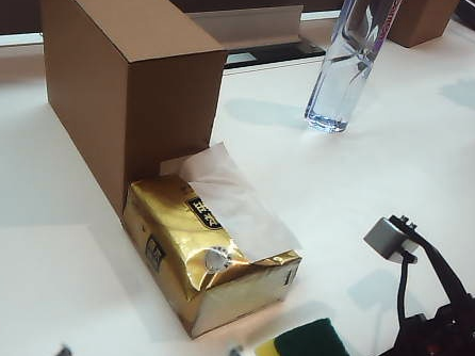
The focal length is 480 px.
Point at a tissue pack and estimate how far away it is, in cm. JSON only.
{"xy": [210, 284], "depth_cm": 36.0}
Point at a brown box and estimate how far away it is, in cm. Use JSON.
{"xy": [134, 71], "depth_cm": 37.1}
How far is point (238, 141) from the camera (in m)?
0.617
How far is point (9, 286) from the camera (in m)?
0.395
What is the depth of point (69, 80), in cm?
50.9
